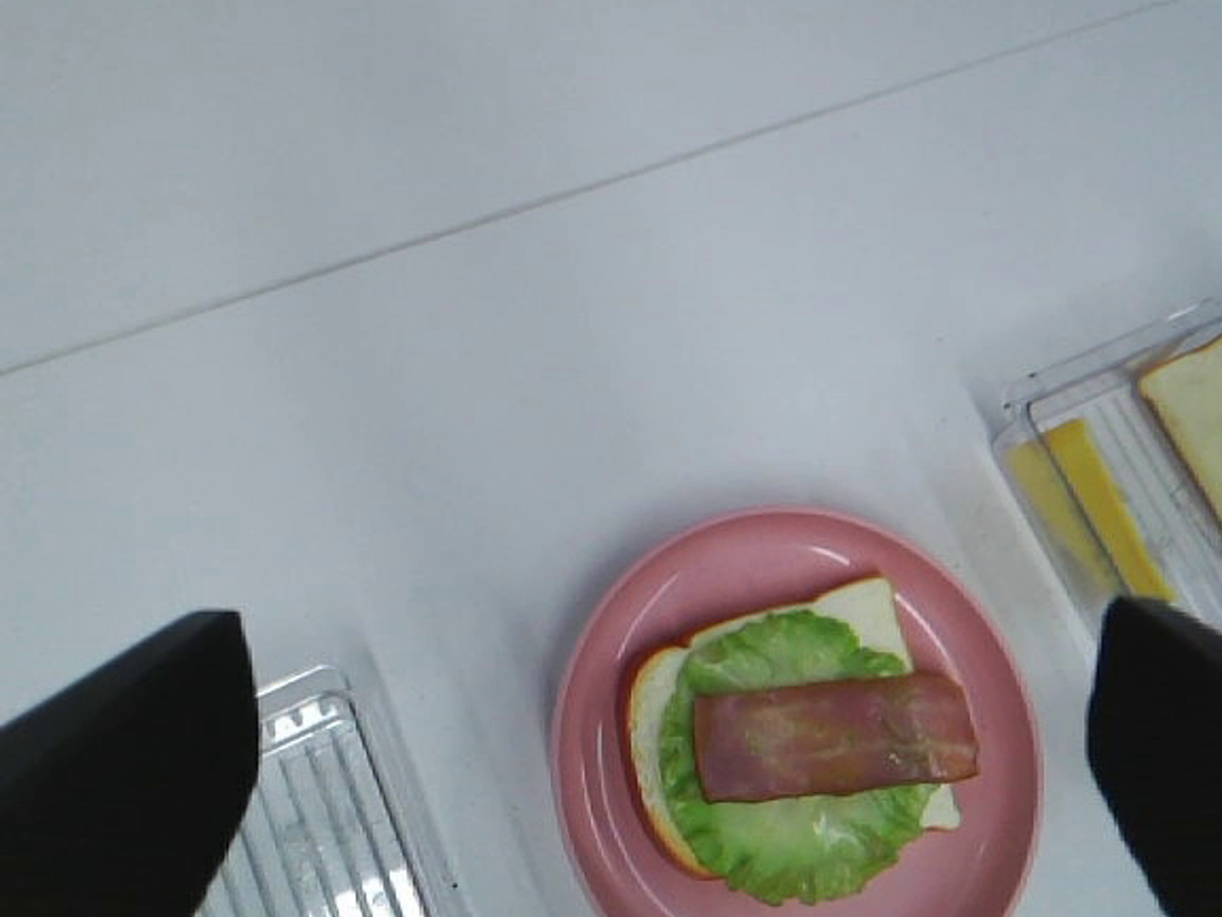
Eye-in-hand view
Input: How long is the bacon @ (863, 733), as best you can tell? In cm, please.
Output: 12.3 cm
